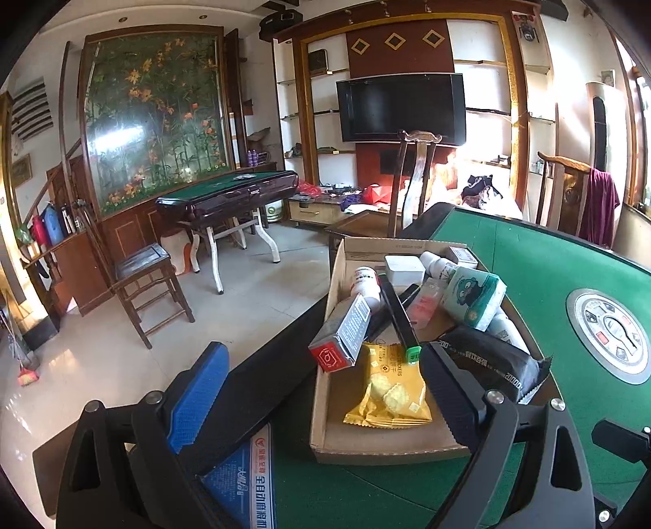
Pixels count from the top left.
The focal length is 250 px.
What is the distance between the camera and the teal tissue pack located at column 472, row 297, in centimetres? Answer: 21.9 centimetres.
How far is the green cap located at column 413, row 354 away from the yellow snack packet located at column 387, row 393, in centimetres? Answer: 3.7 centimetres.
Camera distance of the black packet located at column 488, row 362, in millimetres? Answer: 156 millimetres.
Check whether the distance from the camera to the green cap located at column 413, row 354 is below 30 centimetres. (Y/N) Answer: Y.
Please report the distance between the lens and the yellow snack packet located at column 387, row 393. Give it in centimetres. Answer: 16.3 centimetres.
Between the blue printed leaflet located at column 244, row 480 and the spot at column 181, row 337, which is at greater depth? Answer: The spot at column 181, row 337.
